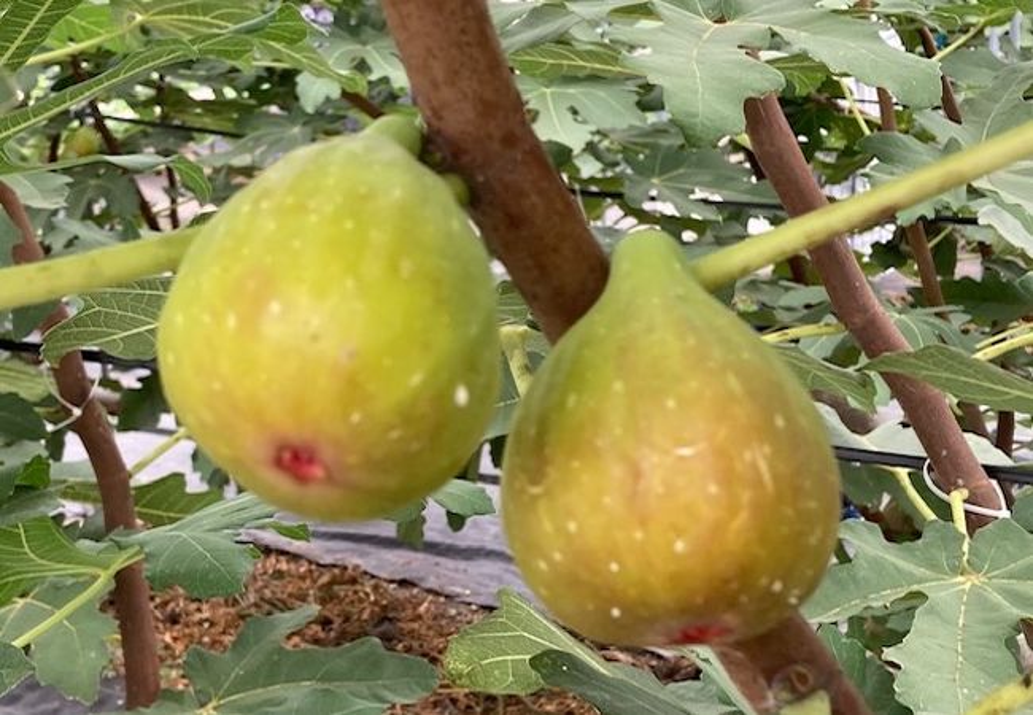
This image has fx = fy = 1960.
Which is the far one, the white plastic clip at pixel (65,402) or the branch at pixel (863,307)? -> the white plastic clip
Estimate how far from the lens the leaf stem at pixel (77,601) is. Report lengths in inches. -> 26.6 in
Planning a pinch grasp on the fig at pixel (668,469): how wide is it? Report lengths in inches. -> 2.6 in
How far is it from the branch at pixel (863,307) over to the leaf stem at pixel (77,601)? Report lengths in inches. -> 11.3 in
